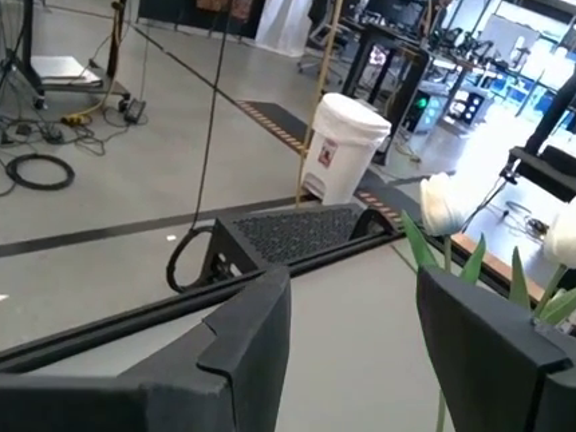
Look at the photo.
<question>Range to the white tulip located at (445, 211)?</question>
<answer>About 30.7 centimetres.</answer>
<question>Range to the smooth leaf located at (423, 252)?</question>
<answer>About 31.4 centimetres.</answer>
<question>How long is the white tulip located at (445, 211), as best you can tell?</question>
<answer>About 4.2 centimetres.</answer>
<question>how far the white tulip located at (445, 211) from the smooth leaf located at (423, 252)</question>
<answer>About 3.3 centimetres.</answer>
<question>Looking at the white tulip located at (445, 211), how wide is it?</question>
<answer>About 2.9 centimetres.</answer>
